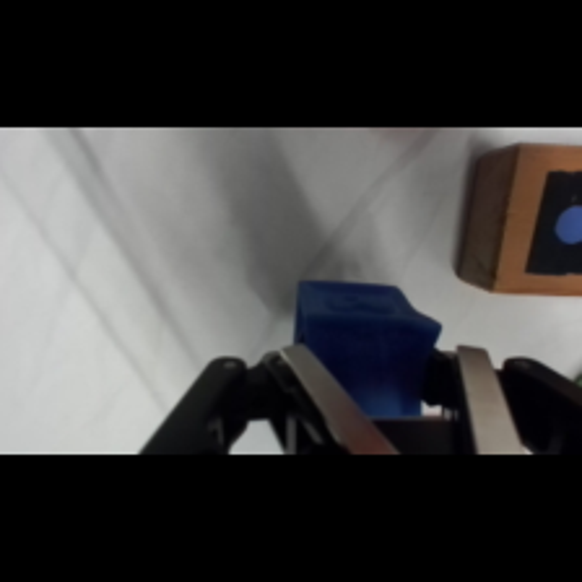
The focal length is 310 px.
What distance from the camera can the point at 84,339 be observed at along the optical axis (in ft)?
0.787

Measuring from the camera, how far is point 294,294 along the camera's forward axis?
234 mm

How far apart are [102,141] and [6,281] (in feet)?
0.412

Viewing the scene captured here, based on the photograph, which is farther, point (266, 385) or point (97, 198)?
point (97, 198)

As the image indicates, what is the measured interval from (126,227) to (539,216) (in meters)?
0.266

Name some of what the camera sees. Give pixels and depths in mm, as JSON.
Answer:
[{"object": "blue cube", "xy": [359, 344], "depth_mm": 125}]

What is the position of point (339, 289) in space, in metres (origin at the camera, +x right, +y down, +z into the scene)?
(0.023, -0.003, 0.154)

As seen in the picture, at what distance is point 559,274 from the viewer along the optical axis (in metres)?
0.196

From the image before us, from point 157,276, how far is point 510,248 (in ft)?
0.773

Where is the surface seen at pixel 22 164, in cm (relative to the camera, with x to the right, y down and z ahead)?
(-18.1, -8.8, 21.1)

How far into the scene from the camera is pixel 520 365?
0.352 feet

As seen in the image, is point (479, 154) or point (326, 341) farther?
point (479, 154)

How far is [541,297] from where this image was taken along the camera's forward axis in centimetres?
23.8

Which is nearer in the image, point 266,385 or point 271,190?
point 266,385

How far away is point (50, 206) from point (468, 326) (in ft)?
1.037

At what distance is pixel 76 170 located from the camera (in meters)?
0.212

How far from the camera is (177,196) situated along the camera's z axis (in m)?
0.217

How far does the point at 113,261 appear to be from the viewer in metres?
0.226
